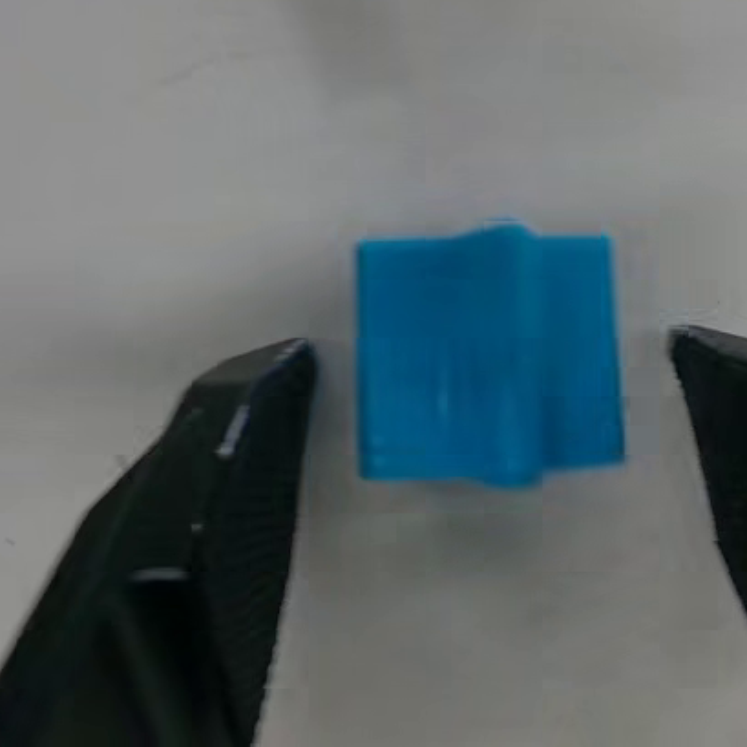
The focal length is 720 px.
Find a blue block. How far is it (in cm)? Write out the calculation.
Location: (488, 371)
Edge pixels: (359, 358), (616, 351)
Size in pixels = sqrt((616 - 359)^2 + (358 - 351)^2) = 257 px
Physical size ≈ 3.3 cm
Depth = focal length * physical size / size in pixels = 720 * 3.3 / 257 = 9.2 cm
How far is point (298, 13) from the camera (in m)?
0.105
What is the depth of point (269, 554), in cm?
7.6
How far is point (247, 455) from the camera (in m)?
0.071
